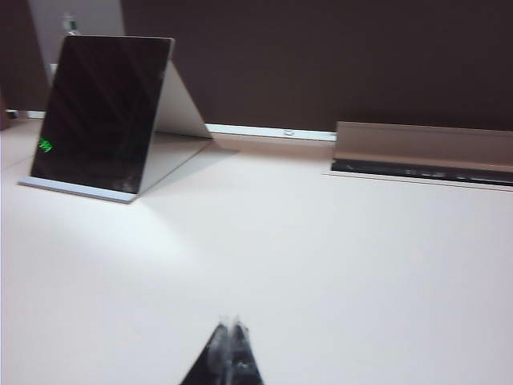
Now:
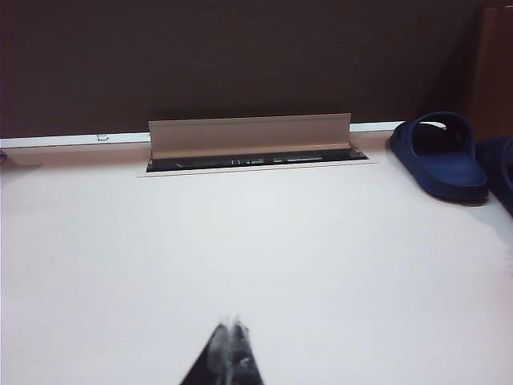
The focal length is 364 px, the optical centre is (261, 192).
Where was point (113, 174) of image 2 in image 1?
[300, 167]
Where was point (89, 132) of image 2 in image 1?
[281, 126]
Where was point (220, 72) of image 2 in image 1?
[421, 78]
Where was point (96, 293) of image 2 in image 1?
[291, 274]
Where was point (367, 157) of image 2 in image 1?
out of view
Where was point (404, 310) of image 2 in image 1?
out of view
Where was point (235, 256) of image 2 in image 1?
[426, 273]
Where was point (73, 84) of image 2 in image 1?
[276, 82]
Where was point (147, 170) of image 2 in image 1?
[332, 168]
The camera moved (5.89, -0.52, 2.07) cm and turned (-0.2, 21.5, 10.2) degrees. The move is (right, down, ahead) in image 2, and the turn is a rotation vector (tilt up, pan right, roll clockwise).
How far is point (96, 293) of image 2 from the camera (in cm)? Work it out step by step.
Match in image 1: (291, 274)
Lens distortion: small
Corrected for the turn = (291, 274) rotated by (0.2, -21.5, -10.2) degrees = (167, 281)
Disparity in x = 167 - 96 = 71 px
Pixels from centre = 167 - 261 = -94 px
Depth = (focal length * move right - pixels from centre * move ahead) / disparity = (364 * 5.89 - (-94) * 2.07) / 71 = (2143.96 - (-194.58)) / 71 = 2338.54 / 71 = 32.9 cm
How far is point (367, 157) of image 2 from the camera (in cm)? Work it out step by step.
Match in image 1: out of view, so can't triangulate
Estimated depth ≈ 61.4 cm
